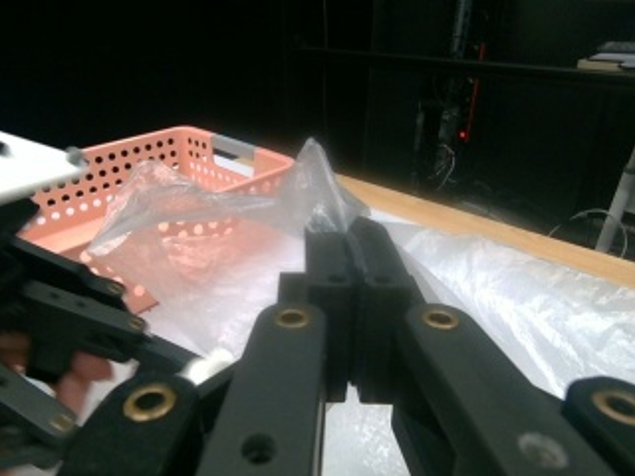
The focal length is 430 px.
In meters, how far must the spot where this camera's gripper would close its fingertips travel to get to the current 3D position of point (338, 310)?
0.031

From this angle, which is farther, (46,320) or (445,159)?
(445,159)

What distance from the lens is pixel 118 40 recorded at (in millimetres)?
985

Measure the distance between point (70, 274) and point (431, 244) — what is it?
12.81 inches

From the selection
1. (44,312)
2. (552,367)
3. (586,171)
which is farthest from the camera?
(586,171)

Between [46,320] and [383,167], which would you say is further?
[383,167]

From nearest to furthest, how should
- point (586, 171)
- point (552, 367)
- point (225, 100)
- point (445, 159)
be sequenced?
point (552, 367) → point (225, 100) → point (586, 171) → point (445, 159)

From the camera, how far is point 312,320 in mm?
73

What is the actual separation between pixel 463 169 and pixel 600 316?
6.166ft

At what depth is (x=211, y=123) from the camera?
1304 mm

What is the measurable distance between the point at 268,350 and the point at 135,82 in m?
1.149

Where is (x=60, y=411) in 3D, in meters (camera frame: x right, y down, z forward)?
(-0.080, 0.054, 0.131)

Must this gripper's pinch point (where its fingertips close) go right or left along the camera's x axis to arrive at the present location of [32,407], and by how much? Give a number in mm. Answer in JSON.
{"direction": "left", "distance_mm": 92}

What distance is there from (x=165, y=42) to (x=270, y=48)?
44.5 centimetres

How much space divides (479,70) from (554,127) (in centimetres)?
81.1

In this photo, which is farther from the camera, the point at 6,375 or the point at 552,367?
the point at 552,367

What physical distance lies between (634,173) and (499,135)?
60.4cm

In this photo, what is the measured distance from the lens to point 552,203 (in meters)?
1.715

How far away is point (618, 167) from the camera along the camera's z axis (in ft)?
4.835

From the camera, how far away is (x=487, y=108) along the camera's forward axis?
191.6cm

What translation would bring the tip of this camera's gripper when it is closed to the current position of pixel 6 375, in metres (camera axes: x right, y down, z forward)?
(-0.103, 0.036, 0.019)

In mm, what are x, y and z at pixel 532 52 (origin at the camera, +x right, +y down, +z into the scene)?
(859, -741, 1733)

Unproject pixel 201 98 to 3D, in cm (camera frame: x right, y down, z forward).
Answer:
(-33.8, -40.7, 124.8)

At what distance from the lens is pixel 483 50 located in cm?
186.0

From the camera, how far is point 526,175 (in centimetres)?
179.5

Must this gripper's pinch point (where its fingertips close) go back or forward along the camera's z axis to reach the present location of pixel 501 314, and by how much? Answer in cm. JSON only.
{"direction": "forward", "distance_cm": 19.8}

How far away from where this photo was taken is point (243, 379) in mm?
59
